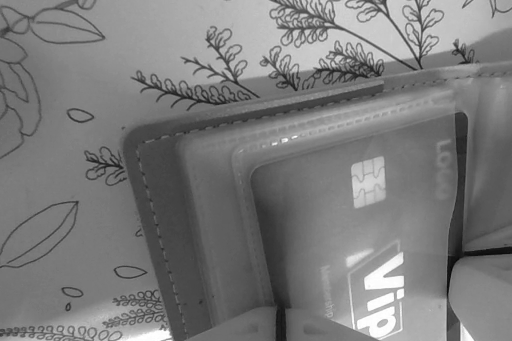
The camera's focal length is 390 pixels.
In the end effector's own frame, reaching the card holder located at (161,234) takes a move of 2.6 cm left, 2.5 cm up and 0.1 cm forward.
